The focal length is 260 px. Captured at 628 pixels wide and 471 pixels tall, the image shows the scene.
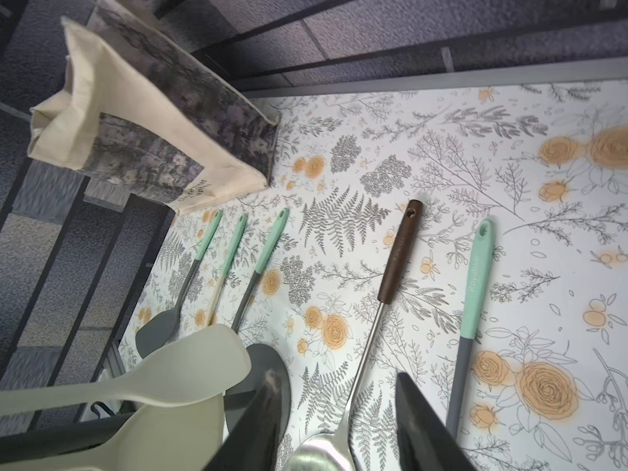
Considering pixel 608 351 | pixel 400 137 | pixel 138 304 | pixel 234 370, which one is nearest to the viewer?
pixel 608 351

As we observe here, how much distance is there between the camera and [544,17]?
0.251 meters

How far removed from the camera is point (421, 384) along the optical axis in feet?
0.856

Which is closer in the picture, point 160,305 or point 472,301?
point 472,301

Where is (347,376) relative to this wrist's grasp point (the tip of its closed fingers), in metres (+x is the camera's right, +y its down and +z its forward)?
(0.034, 0.108, 0.221)

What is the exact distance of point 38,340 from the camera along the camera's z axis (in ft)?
2.231

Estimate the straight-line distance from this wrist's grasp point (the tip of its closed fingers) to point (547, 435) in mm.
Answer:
224

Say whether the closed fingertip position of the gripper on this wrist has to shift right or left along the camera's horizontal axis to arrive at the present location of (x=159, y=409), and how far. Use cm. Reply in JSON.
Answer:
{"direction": "left", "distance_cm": 16.2}

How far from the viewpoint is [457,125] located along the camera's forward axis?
308 mm

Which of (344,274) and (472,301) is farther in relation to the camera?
(344,274)

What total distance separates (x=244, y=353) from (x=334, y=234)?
0.187m

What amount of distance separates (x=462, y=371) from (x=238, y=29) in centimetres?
61.5

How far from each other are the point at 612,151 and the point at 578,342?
0.518 ft

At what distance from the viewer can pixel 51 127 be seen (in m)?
0.394

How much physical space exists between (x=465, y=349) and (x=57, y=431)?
36.8cm

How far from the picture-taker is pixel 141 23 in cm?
42.5

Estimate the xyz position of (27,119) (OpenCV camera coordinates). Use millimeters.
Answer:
(-578, -219, 585)

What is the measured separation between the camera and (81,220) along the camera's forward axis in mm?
679

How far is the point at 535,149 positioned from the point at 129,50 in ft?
1.788

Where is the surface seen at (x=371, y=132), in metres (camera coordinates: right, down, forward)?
(0.088, -0.145, 0.392)

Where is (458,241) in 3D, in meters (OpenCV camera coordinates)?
(0.157, 0.006, 0.274)

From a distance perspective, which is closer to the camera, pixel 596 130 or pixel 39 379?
pixel 596 130

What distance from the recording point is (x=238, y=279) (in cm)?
50.5

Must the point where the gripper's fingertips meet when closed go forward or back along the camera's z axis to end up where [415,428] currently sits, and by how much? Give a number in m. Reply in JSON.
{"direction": "back", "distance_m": 0.026}

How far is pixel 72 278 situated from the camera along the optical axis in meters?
0.693

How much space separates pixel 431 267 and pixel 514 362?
0.107m

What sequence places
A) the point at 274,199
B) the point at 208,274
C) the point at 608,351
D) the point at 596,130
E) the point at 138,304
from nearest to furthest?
the point at 608,351, the point at 596,130, the point at 274,199, the point at 208,274, the point at 138,304
